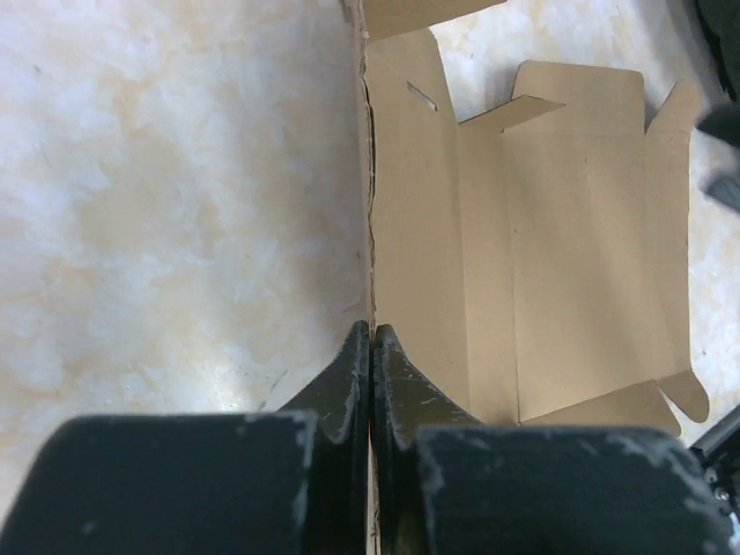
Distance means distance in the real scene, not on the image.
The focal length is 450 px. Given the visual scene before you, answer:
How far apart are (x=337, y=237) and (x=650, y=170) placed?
0.331 metres

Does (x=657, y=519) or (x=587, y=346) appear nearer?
(x=657, y=519)

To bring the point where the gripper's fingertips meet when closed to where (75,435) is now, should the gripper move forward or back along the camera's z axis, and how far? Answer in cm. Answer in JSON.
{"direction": "back", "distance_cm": 11.6}

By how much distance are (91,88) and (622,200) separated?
44.3 cm

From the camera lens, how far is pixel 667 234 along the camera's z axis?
0.457 m

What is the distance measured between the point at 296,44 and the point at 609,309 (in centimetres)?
36.0

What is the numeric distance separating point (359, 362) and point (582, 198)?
373 millimetres

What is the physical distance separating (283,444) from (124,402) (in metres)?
0.295

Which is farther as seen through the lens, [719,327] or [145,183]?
[719,327]

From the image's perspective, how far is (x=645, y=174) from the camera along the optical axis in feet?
1.453

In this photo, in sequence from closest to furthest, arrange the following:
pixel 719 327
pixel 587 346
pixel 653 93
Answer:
1. pixel 587 346
2. pixel 653 93
3. pixel 719 327

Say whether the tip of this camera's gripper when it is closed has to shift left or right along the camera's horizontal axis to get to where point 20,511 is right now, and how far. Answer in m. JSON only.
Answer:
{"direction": "left", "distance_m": 0.025}

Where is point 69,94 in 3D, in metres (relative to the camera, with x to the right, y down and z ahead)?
(-0.182, -0.109, 0.266)

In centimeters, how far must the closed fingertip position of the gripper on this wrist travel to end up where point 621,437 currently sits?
11.8

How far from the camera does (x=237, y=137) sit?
0.304 meters

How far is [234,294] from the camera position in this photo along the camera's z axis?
304 mm

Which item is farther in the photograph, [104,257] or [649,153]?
[649,153]

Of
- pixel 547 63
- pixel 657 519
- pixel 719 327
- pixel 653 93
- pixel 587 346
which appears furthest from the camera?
pixel 719 327

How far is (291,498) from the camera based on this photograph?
0.104 feet

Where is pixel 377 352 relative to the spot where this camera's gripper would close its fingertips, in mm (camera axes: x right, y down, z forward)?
(-1, 0, -29)

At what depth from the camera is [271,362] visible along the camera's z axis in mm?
314

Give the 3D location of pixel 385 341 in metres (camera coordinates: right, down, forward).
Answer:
(0.003, 0.018, 0.128)

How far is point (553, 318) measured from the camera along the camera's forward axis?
0.408 metres

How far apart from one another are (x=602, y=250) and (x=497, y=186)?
0.132m

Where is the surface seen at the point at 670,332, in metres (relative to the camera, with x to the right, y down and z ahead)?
(0.301, 0.055, 0.457)

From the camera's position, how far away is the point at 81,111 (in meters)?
0.268

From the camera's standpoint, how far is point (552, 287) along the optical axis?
0.407 meters
